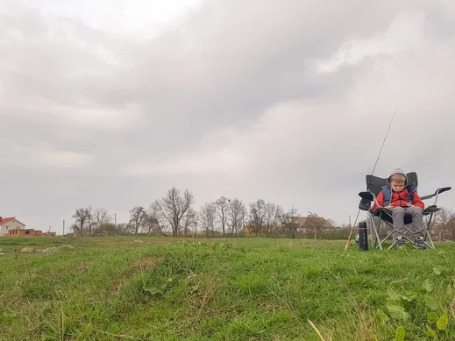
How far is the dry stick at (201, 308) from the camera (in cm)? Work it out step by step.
Opposite edges: (210, 291), (191, 325)
Real size ≈ 35.1 cm
Size in pixels = √((210 - 191)² + (325 - 291)²) = 39 px
Focal length ≈ 320 px
Distance = focal length × real size / size in pixels = 320 × 35.1 / 39 = 288.0 cm
